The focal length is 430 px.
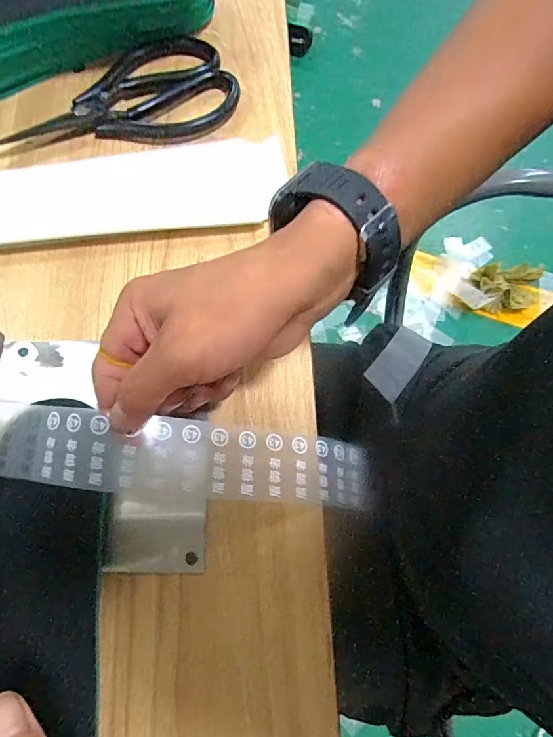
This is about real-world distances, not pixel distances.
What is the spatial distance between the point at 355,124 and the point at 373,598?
1.47 m

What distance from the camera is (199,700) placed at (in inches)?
7.79

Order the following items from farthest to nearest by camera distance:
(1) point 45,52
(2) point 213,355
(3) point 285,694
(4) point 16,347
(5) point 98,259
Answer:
(1) point 45,52 > (5) point 98,259 > (4) point 16,347 > (3) point 285,694 > (2) point 213,355

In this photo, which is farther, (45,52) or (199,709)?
(45,52)

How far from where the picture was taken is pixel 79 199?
1.043ft

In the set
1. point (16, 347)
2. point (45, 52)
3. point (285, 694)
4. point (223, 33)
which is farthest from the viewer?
point (223, 33)

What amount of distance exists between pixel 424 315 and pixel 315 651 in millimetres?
1087

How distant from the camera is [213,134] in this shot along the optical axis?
35.1 centimetres

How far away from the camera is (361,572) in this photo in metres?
0.40

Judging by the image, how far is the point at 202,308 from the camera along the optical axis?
17.9cm

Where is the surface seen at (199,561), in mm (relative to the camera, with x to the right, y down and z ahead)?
(-43, 108, 223)

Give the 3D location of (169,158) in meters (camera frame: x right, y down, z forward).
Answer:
(-0.079, -0.147, 0.320)

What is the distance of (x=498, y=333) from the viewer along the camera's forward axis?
1.18 meters

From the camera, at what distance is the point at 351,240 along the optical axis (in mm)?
198

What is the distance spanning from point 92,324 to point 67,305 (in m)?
0.02

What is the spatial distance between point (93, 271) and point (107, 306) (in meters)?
0.03

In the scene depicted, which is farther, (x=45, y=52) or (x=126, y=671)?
(x=45, y=52)

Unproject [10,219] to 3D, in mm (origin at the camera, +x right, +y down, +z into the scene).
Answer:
(-197, -108, 310)

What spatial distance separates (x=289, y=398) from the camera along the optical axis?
266 millimetres

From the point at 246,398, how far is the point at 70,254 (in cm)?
16.3

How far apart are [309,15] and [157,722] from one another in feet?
6.50

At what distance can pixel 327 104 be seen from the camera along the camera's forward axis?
58.90 inches

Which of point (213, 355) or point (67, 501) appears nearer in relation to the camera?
point (213, 355)
